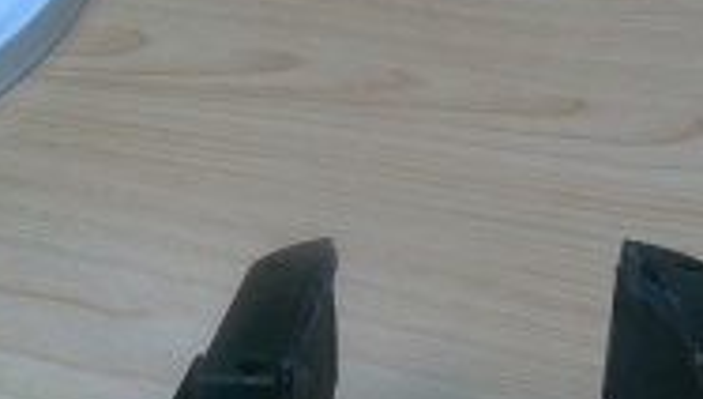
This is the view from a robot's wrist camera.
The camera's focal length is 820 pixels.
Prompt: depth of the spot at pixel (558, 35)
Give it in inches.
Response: 9.7

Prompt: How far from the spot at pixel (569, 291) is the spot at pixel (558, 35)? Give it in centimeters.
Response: 9.5

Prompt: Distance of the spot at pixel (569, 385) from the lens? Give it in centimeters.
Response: 16.6

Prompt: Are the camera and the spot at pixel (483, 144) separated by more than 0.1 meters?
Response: Yes.

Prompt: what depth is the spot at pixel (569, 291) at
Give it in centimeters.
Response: 18.2

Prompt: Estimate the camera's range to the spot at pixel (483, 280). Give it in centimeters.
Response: 18.7

